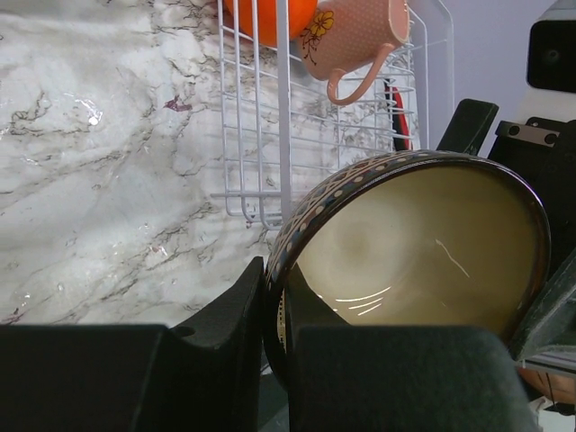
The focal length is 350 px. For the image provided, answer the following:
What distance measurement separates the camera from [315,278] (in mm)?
152

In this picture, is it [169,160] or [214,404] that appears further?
[169,160]

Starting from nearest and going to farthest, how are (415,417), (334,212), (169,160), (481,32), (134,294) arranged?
(415,417), (334,212), (134,294), (169,160), (481,32)

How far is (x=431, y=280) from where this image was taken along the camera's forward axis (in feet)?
0.538

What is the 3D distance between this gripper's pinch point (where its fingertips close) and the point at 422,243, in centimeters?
6.9

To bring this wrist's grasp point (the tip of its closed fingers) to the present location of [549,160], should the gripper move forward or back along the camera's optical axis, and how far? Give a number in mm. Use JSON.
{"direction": "forward", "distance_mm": 39}

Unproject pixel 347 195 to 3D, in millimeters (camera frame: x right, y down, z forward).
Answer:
(18, -8, 112)

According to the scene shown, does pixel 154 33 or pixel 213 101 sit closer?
pixel 154 33

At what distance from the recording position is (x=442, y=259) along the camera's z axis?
16.2 centimetres

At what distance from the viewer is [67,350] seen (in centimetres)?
3.3

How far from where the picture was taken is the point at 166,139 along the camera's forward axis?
0.303m

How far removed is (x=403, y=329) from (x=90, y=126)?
0.283 m

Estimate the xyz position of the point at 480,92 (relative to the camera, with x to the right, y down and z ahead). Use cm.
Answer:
(37.2, -25.1, 68.5)

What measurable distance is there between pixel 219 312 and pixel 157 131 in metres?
0.249

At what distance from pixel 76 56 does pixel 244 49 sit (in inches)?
6.72

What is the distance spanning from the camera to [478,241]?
0.152 metres

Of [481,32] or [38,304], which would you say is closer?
[38,304]

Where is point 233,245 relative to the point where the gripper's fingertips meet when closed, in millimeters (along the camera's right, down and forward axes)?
(-52, 7, 213)

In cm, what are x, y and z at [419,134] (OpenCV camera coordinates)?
(27.8, -18.4, 75.4)

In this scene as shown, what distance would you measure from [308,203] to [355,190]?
19 millimetres

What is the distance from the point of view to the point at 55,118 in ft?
0.782

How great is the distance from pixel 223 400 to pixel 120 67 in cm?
28.2

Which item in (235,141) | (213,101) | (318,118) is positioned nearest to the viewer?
(213,101)

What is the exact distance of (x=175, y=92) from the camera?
30.9 centimetres

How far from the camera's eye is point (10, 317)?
0.221 metres

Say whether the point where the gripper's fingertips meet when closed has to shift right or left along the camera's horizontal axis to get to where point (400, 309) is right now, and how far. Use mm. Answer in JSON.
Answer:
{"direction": "right", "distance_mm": 58}

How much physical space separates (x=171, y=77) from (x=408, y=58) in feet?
1.862
